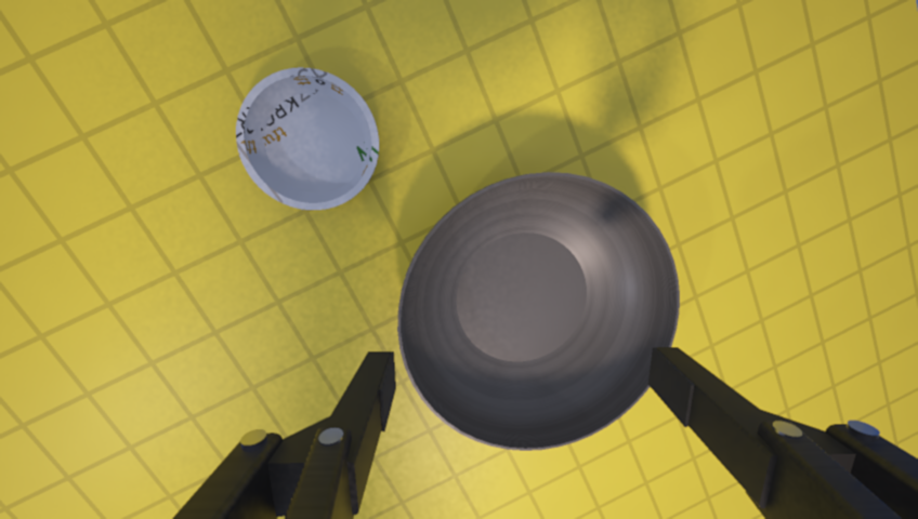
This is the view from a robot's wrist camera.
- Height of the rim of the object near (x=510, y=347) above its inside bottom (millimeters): 30
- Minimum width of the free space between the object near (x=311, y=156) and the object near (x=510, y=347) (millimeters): 31
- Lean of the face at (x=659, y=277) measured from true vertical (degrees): 14
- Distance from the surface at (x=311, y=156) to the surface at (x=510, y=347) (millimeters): 121
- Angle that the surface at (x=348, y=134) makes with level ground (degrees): 0
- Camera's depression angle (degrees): 77
